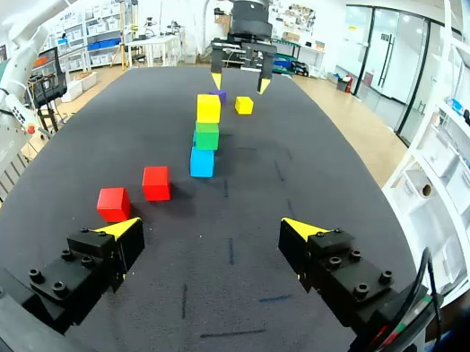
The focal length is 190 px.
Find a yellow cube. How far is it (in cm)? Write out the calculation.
Position in the image: (207, 102)
Edge pixels: (197, 108), (220, 108)
Size in pixels = 220 - 197 = 23 px
Real size ~ 2.9 cm
Distance = focal length * real size / size in pixels = 190 * 2.9 / 23 = 24.0 cm
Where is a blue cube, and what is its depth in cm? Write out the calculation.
Position in the image: (201, 157)
Edge pixels: (202, 150), (202, 176)
Size in pixels = 176 - 150 = 26 px
Real size ~ 3.6 cm
Distance = focal length * real size / size in pixels = 190 * 3.6 / 26 = 26.3 cm
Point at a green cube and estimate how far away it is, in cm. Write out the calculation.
Position in the image: (207, 132)
Edge pixels: (207, 124), (207, 149)
Size in pixels = 149 - 124 = 25 px
Real size ~ 3.3 cm
Distance = focal length * real size / size in pixels = 190 * 3.3 / 25 = 25.1 cm
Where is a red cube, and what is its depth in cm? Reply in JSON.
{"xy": [155, 176], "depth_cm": 21.4}
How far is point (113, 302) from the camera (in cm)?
11.9
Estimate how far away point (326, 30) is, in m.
3.300
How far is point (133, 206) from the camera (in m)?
0.212
